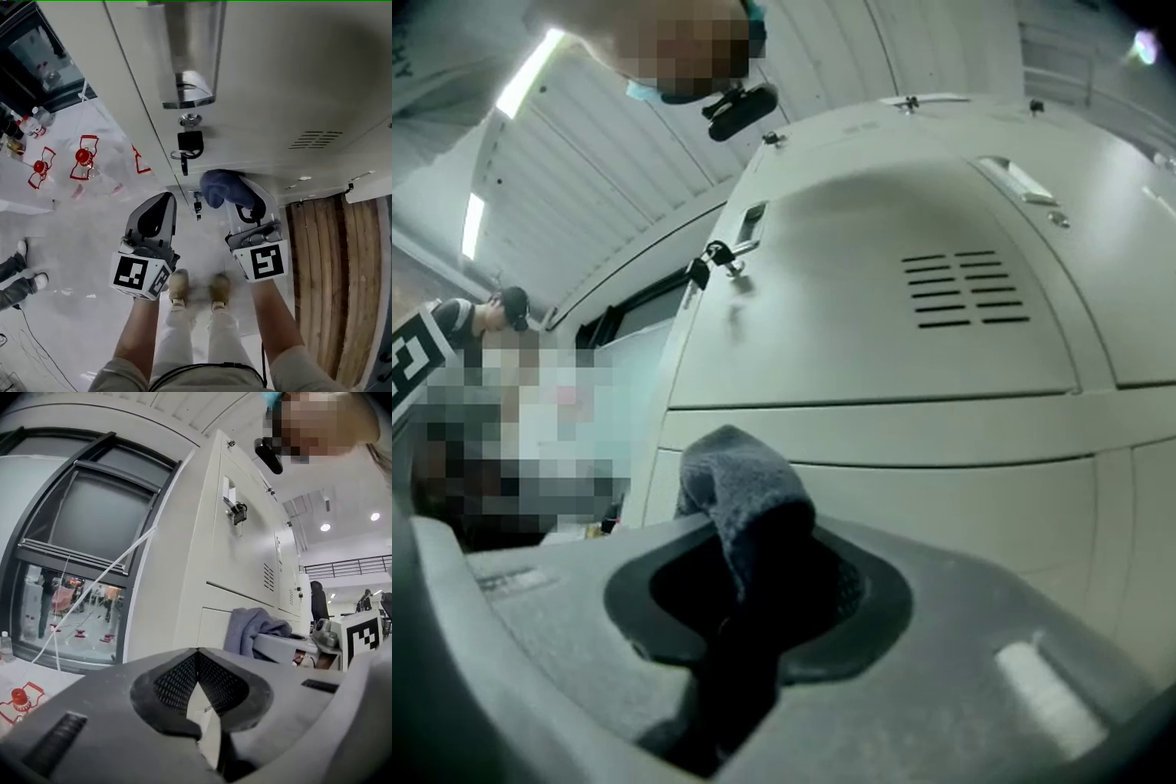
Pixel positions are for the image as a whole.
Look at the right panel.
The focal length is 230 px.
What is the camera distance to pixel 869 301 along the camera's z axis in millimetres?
136

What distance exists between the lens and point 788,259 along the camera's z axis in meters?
0.18

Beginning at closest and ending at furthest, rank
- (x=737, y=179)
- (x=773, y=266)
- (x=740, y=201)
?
1. (x=773, y=266)
2. (x=740, y=201)
3. (x=737, y=179)

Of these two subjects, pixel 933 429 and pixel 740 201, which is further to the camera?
pixel 740 201

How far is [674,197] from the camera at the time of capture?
4.869 feet

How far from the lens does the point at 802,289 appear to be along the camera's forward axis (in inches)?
6.33

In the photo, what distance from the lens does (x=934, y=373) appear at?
10.7 centimetres

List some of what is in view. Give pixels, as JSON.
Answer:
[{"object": "cloth", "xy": [743, 497]}]

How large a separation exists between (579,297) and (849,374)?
3719 millimetres

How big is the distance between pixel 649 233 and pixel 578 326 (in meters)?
2.17

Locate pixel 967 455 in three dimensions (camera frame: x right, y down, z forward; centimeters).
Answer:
(8.2, 2.8, 8.8)

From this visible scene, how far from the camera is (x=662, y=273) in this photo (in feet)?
6.44

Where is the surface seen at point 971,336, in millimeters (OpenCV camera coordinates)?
(100, -29, 104)

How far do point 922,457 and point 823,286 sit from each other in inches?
4.88

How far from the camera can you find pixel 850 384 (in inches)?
4.80

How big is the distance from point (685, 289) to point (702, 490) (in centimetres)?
223.0

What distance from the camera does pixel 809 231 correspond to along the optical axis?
0.611ft

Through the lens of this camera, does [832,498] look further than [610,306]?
No
